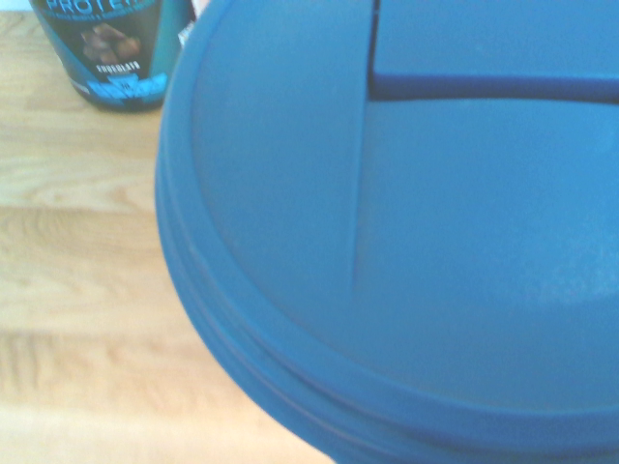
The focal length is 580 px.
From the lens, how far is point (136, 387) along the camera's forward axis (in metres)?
0.376

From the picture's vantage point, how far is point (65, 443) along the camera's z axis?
1.178 ft

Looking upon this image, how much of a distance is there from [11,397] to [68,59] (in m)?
0.255

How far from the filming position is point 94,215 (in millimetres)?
449

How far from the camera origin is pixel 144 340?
15.46 inches

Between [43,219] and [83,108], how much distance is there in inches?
4.51

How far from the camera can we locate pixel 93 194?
1.509ft

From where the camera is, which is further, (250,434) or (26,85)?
(26,85)

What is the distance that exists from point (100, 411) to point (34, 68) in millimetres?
333

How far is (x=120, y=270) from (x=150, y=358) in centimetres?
7.3

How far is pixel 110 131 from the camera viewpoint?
494 mm

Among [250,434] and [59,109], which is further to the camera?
[59,109]

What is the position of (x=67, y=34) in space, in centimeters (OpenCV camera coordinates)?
(-18.1, -14.4, 44.1)

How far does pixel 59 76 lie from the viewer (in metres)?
0.532

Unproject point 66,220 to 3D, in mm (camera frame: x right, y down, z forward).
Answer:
(-185, -5, 448)

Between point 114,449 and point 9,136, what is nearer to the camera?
point 114,449

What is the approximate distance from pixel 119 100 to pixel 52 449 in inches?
10.67

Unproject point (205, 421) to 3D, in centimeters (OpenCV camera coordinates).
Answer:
(-6.5, 12.0, 36.2)

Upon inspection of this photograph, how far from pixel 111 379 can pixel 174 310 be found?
2.29 inches

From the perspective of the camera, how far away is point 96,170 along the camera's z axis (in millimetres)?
473

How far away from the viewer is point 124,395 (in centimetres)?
37.4
